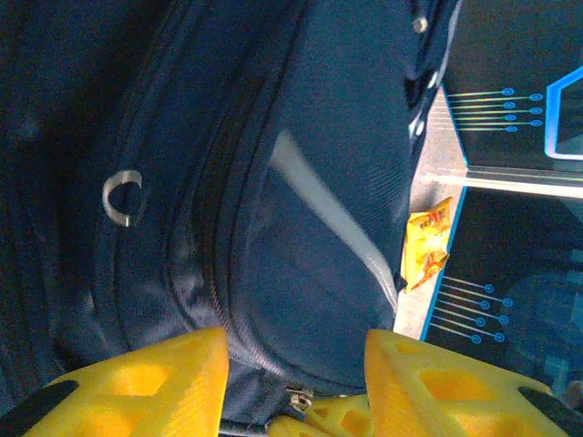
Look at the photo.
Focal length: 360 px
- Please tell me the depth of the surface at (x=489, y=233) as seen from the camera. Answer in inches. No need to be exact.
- roughly 32 in
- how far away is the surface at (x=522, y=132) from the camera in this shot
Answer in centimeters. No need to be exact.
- roughly 67 cm
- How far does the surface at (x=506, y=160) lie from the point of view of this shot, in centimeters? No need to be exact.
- roughly 77 cm
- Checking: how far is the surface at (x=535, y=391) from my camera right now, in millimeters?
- roughly 62 mm
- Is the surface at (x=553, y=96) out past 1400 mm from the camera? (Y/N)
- N
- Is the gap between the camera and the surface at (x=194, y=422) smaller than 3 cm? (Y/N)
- N
